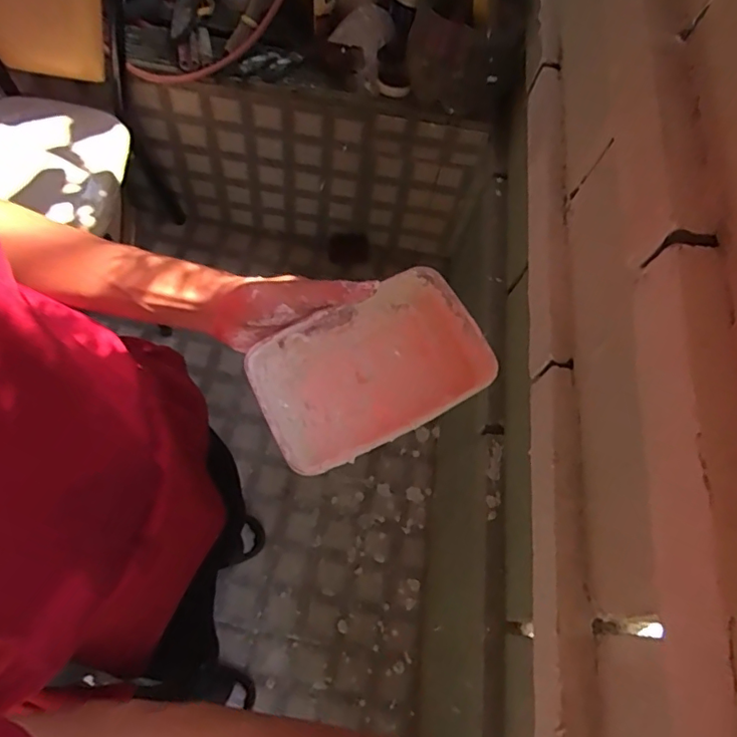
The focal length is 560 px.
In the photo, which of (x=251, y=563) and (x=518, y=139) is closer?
(x=518, y=139)

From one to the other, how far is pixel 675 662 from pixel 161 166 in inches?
59.86

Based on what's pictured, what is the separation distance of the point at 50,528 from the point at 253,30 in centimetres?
124.3

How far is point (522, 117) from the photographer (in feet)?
3.73

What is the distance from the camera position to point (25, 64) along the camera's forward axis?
1.16 metres

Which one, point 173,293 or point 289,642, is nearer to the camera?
point 173,293

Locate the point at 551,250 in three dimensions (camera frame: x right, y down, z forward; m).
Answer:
(0.290, -0.187, 0.894)

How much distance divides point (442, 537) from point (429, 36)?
1151 millimetres

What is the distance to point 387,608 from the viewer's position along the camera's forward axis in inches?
54.64

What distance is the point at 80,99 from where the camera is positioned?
1289 mm

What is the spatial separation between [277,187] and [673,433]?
1.31 m

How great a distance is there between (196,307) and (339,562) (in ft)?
3.67

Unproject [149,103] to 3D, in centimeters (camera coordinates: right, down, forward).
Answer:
(-51.7, -62.3, 132.9)

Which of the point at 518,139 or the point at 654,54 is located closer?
the point at 654,54

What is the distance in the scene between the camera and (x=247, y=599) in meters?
1.37

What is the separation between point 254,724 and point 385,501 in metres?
1.14

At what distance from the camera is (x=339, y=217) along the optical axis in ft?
5.43

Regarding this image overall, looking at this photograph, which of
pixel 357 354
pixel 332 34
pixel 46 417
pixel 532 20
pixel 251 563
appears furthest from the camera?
pixel 251 563

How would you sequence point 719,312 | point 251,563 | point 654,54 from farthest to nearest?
point 251,563 > point 654,54 > point 719,312

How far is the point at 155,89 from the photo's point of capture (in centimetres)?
129.6

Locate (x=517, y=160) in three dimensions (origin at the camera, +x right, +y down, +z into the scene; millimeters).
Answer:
(311, -435, 1179)

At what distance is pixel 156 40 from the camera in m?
1.24

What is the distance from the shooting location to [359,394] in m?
0.45
